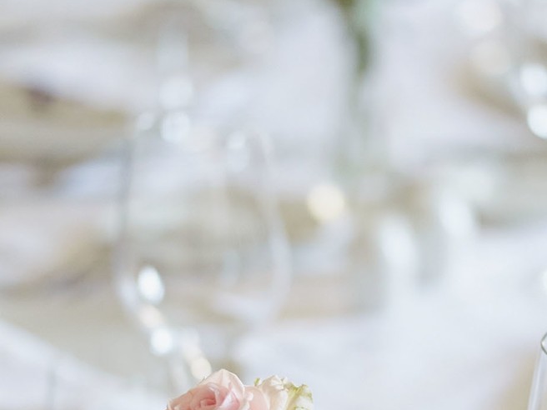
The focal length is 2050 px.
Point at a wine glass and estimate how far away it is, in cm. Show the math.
Pixel: (198, 242)
Edge pixels: (183, 112), (203, 376)
Span in the image = sqrt((203 - 183)^2 + (376 - 112)^2) = 265 px
Real span: about 16.0 cm
Depth = focal length * real span / span in the image = 2050 * 16.0 / 265 = 123.8 cm
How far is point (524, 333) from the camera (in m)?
1.350
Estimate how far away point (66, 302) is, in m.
1.397
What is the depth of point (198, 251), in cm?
126.4
